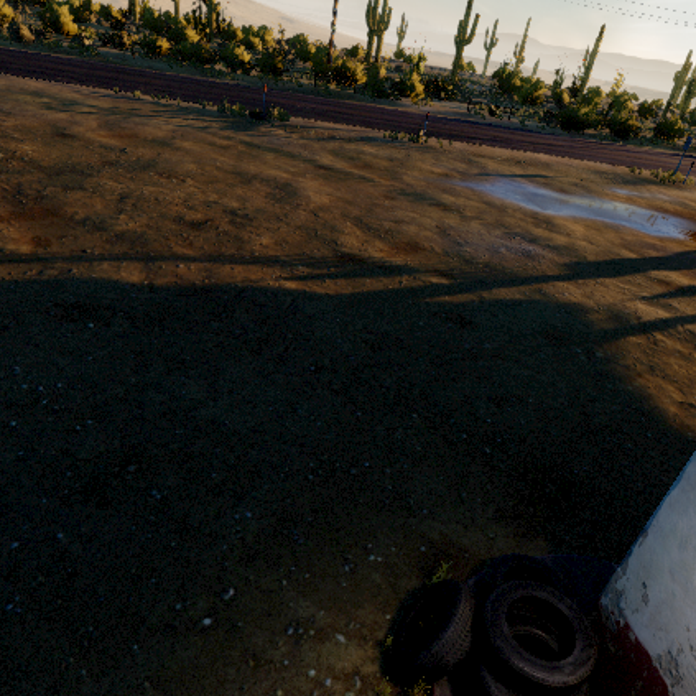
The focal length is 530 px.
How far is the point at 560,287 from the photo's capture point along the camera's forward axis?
34.5 feet

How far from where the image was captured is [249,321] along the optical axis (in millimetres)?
7767

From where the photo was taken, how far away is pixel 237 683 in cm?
332

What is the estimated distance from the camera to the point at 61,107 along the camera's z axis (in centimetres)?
1818

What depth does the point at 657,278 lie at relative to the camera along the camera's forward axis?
11.7 meters

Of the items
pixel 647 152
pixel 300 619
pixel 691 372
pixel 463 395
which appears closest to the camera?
pixel 300 619

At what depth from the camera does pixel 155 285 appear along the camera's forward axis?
27.5ft

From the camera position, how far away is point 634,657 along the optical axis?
9.40 feet

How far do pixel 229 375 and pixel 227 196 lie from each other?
24.2ft

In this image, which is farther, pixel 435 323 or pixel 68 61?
pixel 68 61

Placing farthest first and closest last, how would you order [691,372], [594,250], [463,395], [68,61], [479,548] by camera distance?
[68,61] → [594,250] → [691,372] → [463,395] → [479,548]

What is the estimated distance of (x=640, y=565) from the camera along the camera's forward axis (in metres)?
2.89

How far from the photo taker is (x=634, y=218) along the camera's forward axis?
55.5ft

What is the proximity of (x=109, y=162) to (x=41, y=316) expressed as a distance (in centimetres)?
808

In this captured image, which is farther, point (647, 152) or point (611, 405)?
point (647, 152)

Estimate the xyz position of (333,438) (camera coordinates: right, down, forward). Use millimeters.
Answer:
(-148, 987, 5620)

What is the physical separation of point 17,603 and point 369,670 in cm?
255

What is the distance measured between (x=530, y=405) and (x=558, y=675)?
4.23 meters

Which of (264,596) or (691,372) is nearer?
(264,596)

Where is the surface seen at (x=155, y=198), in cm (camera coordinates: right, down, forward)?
(-413, -319, 1186)

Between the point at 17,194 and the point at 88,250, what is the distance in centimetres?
318

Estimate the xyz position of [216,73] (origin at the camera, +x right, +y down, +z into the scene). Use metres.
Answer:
(-7.32, -15.36, 31.27)

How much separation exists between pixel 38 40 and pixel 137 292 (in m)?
31.3
